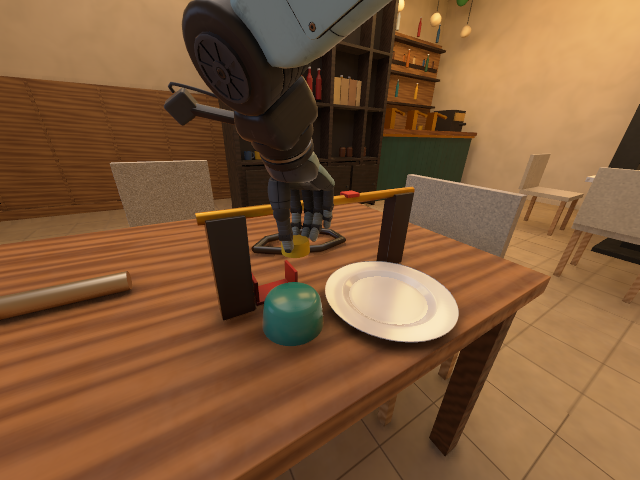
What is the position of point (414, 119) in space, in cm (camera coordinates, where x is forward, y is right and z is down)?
(428.7, 168.7, -215.1)

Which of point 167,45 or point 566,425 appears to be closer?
point 566,425

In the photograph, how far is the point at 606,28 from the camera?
11.304 ft

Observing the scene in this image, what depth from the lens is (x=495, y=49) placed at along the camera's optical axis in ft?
15.048

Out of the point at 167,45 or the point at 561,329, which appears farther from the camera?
the point at 167,45

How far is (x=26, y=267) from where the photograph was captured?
22.90 inches

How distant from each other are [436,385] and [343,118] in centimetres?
329.2

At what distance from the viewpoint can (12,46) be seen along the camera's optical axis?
2.583 metres

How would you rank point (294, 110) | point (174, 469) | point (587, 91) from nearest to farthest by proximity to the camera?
1. point (294, 110)
2. point (174, 469)
3. point (587, 91)

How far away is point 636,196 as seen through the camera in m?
1.594

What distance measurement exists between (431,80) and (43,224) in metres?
6.979

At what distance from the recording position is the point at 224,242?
0.382m

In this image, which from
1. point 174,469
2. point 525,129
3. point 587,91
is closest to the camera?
point 174,469

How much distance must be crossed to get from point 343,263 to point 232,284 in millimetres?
308

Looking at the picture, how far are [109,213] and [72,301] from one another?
3.741 meters

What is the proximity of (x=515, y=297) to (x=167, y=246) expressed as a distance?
895 millimetres

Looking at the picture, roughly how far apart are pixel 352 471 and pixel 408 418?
0.308m

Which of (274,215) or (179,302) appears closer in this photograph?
(274,215)

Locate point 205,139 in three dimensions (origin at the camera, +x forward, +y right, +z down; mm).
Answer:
(3720, -1773, -1557)

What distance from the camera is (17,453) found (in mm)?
252

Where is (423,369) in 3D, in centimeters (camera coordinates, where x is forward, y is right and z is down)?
(38.7, 16.7, 20.9)

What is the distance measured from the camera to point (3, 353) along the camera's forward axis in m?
0.362

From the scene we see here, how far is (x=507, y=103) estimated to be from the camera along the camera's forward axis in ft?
15.039
